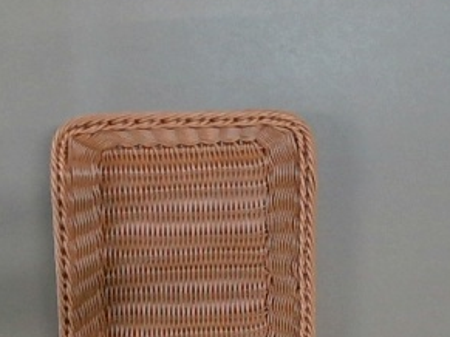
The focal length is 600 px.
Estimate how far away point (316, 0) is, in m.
0.596
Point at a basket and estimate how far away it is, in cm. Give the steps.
Pixel: (184, 285)
Endpoints: (57, 289), (314, 286)
Size in the image = √((314 − 57)² + (289 − 286)²) = 257 px
True size ≈ 24.5 cm
Distance = focal length × true size / size in the image = 600 × 24.5 / 257 = 57.2 cm
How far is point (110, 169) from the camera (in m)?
0.606
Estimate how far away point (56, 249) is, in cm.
56.5
